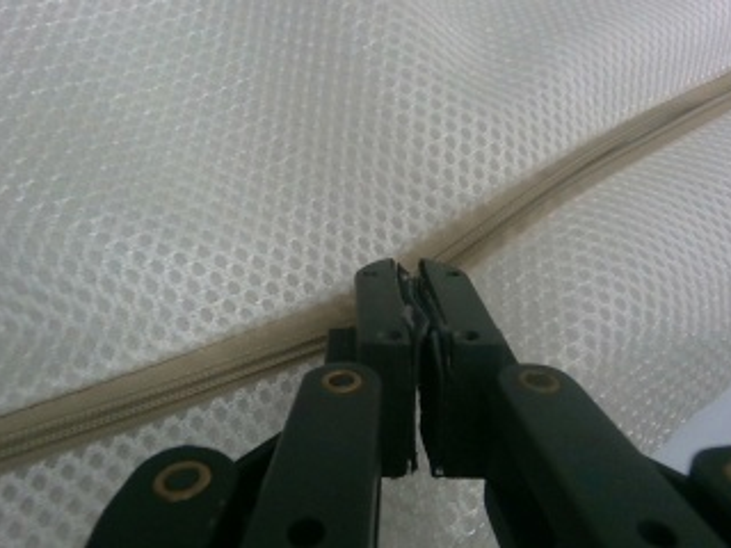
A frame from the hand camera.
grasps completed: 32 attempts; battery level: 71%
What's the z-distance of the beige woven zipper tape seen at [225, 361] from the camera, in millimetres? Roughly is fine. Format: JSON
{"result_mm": 91}

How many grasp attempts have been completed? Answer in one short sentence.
32 grasp attempts have been completed.

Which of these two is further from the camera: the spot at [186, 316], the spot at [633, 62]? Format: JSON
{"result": "spot at [633, 62]"}

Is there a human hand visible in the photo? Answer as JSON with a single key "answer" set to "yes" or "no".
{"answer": "no"}

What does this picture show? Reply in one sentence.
A dark robotic gripper with its jaws close together is positioned over a white mesh fabric with a beige zipper running diagonally across it.

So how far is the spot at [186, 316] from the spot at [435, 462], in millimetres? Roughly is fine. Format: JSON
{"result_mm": 55}

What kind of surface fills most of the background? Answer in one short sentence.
The background is mostly a pale mesh fabric with small holes.

